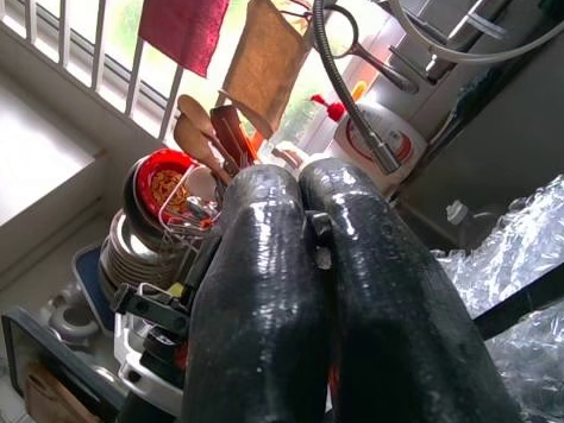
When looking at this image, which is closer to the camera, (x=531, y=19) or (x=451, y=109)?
(x=531, y=19)

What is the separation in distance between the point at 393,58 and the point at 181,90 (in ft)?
1.60

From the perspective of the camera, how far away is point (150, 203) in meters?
0.89

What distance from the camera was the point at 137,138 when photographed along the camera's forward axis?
3.504 feet

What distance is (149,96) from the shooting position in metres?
1.05

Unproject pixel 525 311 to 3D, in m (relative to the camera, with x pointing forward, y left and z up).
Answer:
(0.145, -0.073, -0.030)

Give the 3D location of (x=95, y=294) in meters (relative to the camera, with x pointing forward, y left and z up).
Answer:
(1.129, 0.464, -0.204)

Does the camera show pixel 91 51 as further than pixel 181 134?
Yes

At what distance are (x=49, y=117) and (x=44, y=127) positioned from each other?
1.45 inches

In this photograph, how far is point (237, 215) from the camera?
72 millimetres

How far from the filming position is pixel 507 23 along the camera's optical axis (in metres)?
0.53

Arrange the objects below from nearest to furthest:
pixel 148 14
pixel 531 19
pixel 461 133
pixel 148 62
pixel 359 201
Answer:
pixel 359 201 → pixel 531 19 → pixel 461 133 → pixel 148 14 → pixel 148 62

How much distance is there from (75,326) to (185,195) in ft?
1.74

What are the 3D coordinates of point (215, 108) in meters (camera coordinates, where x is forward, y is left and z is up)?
(0.865, 0.126, 0.195)

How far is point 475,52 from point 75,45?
91.4 centimetres

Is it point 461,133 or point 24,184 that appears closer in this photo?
point 461,133

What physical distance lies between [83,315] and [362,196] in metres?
1.25

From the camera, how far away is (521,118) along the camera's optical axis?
56.5 centimetres

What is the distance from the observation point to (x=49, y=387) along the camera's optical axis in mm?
682

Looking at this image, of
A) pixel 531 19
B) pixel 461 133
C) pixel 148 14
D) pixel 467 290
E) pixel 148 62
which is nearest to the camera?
pixel 467 290

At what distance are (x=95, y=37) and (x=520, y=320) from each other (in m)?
1.04

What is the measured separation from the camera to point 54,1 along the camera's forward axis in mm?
1045

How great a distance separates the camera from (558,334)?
0.14m
